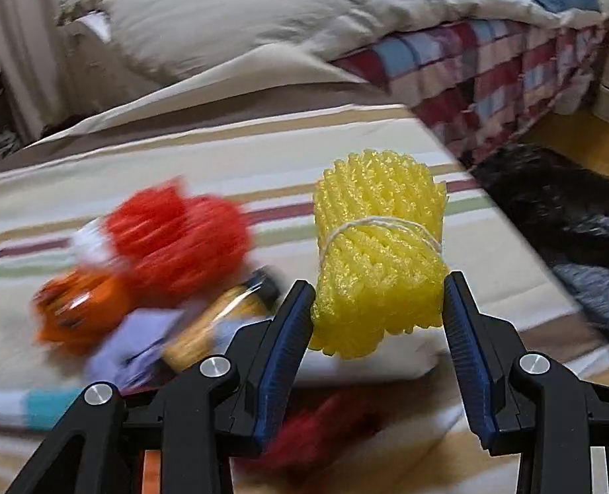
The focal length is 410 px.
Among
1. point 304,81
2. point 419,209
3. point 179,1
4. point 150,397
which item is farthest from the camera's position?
point 179,1

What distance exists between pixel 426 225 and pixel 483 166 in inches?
11.40

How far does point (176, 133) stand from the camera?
1.129 feet

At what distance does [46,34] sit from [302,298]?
6.473 feet

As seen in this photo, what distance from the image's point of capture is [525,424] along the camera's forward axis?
60mm

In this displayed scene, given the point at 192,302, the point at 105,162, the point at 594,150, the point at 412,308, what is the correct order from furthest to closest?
1. the point at 594,150
2. the point at 105,162
3. the point at 192,302
4. the point at 412,308

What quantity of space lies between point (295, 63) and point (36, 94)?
1.786 metres

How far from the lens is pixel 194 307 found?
201 millimetres

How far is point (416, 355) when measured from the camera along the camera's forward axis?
0.172m

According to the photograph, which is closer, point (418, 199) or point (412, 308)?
point (412, 308)

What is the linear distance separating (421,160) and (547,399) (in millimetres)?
250

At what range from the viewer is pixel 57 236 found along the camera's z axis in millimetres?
267

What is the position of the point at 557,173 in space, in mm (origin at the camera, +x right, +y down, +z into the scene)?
(272, -74, 372)

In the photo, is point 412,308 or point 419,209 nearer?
point 412,308

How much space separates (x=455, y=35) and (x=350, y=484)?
0.680 metres

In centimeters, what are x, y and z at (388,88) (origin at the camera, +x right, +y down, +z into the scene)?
(11.4, -22.0, 52.4)

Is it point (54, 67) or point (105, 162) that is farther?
point (54, 67)

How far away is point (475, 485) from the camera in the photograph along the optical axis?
137mm

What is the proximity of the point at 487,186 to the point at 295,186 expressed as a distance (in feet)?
0.671

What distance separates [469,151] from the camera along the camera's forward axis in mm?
777

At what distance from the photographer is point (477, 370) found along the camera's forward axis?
0.075 m

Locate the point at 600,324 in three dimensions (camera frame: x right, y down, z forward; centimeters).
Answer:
(29.3, 9.1, 32.9)

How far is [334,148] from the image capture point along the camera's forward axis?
0.307 m
